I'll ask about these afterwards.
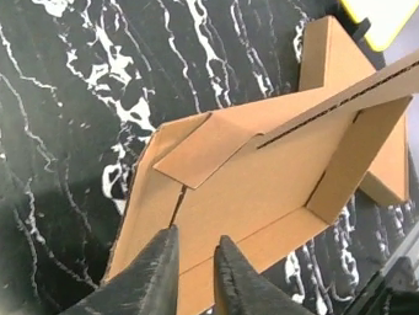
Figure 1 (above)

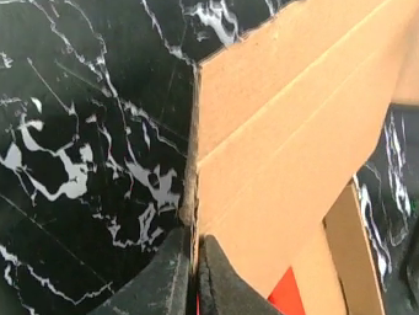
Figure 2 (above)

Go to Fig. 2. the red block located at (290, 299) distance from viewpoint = 313mm
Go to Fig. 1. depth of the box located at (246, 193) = 316mm
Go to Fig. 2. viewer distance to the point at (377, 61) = 260mm
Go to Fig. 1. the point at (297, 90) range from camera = 486mm
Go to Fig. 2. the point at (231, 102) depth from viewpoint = 128mm
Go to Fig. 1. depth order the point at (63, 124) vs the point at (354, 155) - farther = the point at (354, 155)
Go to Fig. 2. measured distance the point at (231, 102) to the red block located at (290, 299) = 219mm
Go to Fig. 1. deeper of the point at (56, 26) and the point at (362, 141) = the point at (362, 141)
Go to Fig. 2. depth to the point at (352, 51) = 212mm
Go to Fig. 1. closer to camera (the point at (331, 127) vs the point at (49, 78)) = the point at (49, 78)
